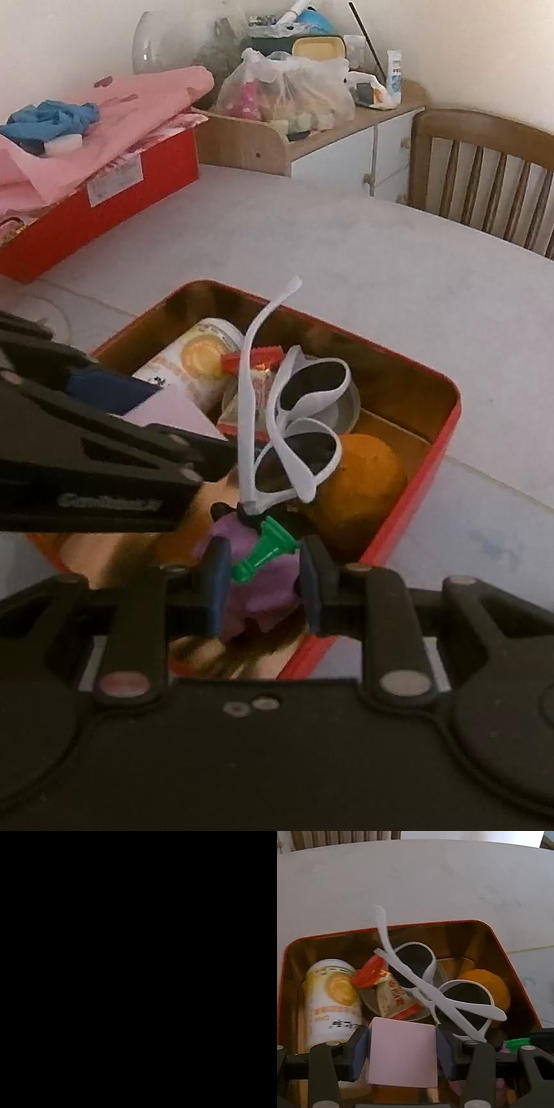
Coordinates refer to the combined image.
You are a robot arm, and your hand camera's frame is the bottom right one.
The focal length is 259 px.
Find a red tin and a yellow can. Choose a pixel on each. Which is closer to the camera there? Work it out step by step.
Red tin: pixel (502, 968), depth: about 20.6 cm
Yellow can: pixel (332, 1002), depth: about 18.0 cm
Depths: 18.0 < 20.6
Closer: yellow can
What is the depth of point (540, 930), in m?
0.321
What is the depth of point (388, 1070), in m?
0.135
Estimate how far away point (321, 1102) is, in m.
0.061
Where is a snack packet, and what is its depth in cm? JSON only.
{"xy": [394, 998], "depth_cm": 19.7}
